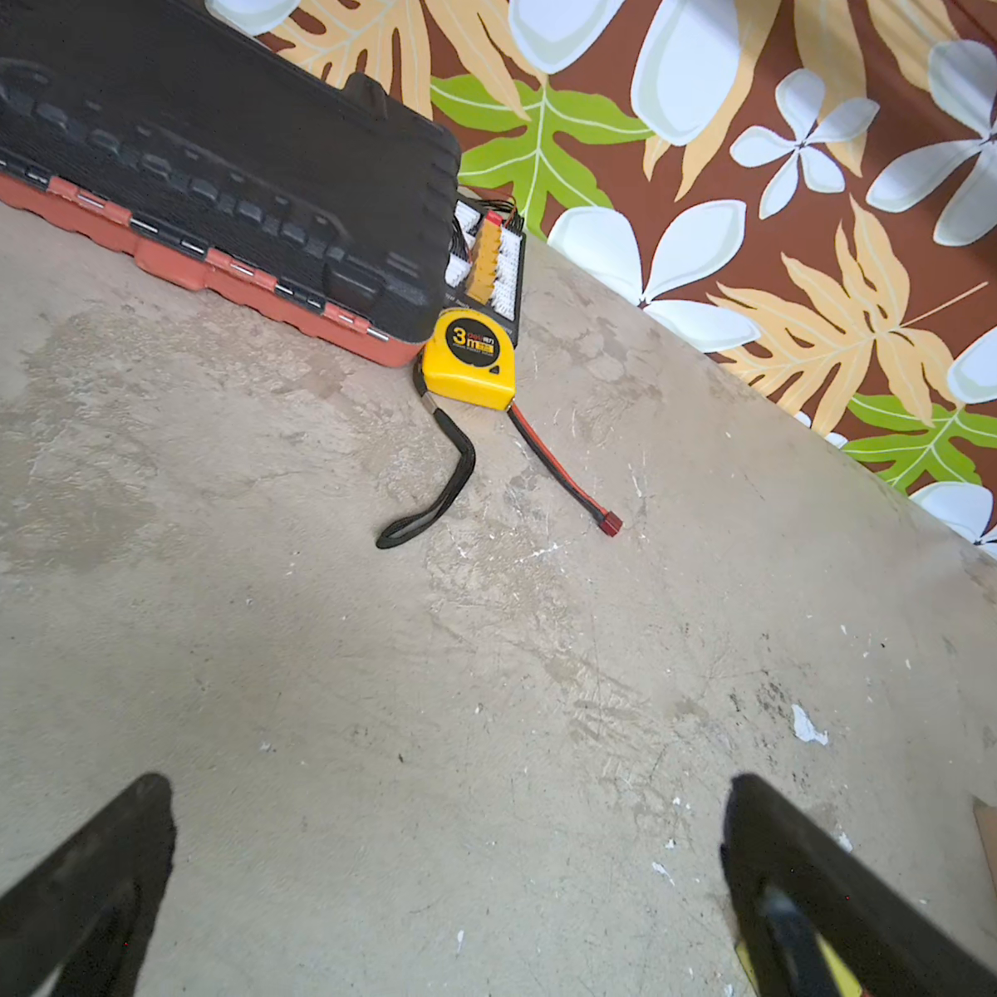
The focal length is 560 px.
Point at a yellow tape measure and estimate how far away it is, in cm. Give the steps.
Location: (471, 371)
Opposite edges: (463, 401), (483, 315)
Size in pixels = sqrt((483 - 463)^2 + (401 - 315)^2) = 88 px
True size ≈ 5.5 cm
Distance from the camera = focal length * true size / size in pixels = 560 * 5.5 / 88 = 35.0 cm
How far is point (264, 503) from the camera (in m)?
0.253
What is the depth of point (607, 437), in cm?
40.1
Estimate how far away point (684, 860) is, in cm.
26.2
